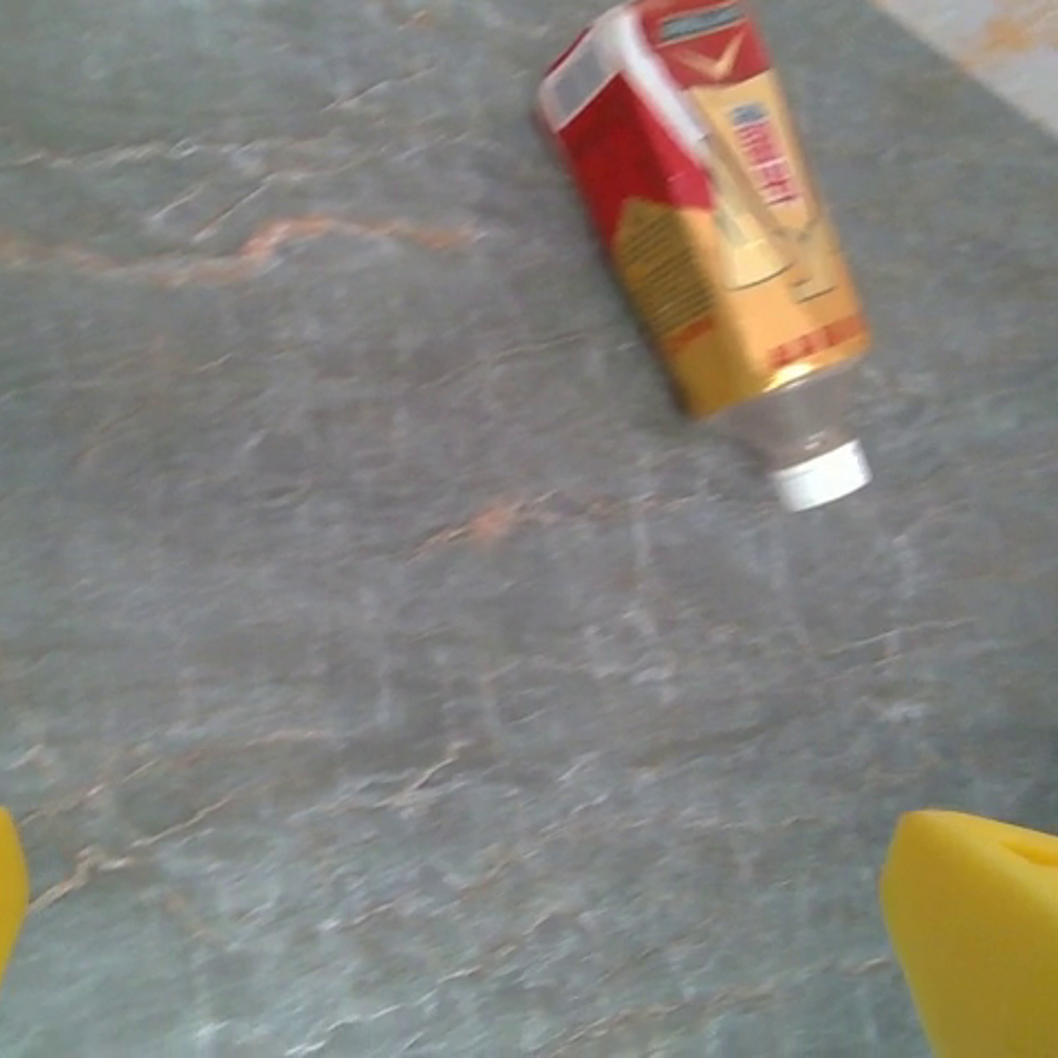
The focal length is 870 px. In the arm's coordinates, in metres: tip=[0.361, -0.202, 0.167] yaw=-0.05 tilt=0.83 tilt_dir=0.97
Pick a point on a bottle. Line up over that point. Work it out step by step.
Bottle: pixel (664, 111)
Going straight down, the gripper lands at: (166, 785)
Error right in the picture ~ 0.133 m
Error up in the picture ~ 0.208 m
Picture right, in the arm's axes = (cos(yaw), sin(yaw)) = (cos(-0.05), sin(-0.05)) = (0.999, -0.050)
Picture up, in the arm's axes = (-sin(yaw), cos(yaw)) = (0.050, 0.999)
Move = error right * picture right + error up * picture up = 0.133 * (0.999, -0.050) + 0.208 * (0.050, 0.999) = (0.143, 0.201) m
Goal = tip + move = (0.361, -0.202) + (0.143, 0.201) = (0.504, -0.001) m
Length of the move = sqrt(0.143**2 + 0.201**2) = 0.247 m
Already lined up (within 0.02 m)? 0.247 >= 0.02, so no
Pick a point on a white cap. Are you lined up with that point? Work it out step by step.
White cap: pixel (836, 474)
Going straight down, the gripper lands at: (166, 785)
Error right in the picture ~ 0.211 m
Error up in the picture ~ 0.098 m
Picture right, in the arm's axes = (cos(yaw), sin(yaw)) = (cos(-0.05), sin(-0.05)) = (0.999, -0.050)
Picture up, in the arm's axes = (-sin(yaw), cos(yaw)) = (0.050, 0.999)
Move = error right * picture right + error up * picture up = 0.211 * (0.999, -0.050) + 0.098 * (0.050, 0.999) = (0.216, 0.087) m
Goal = tip + move = (0.361, -0.202) + (0.216, 0.087) = (0.577, -0.115) m
Length of the move = sqrt(0.216**2 + 0.087**2) = 0.233 m
Lined up (within 0.02 m)? 0.233 >= 0.02, so no
